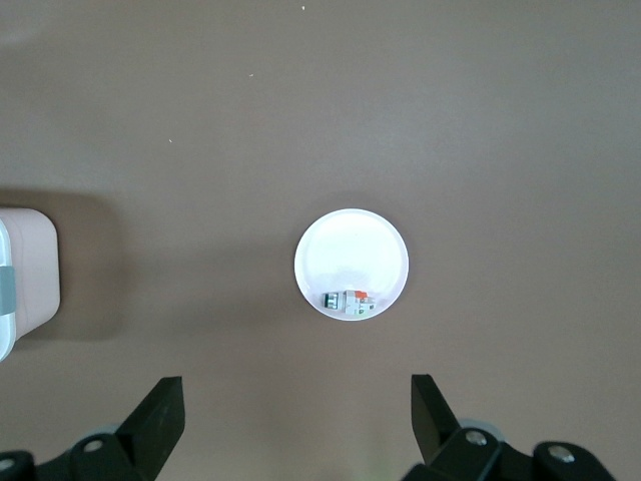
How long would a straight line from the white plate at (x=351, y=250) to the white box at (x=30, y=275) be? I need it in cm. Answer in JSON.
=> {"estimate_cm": 48.6}
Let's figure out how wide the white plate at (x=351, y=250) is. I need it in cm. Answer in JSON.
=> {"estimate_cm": 18.5}
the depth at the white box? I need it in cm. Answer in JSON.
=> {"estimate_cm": 56.9}
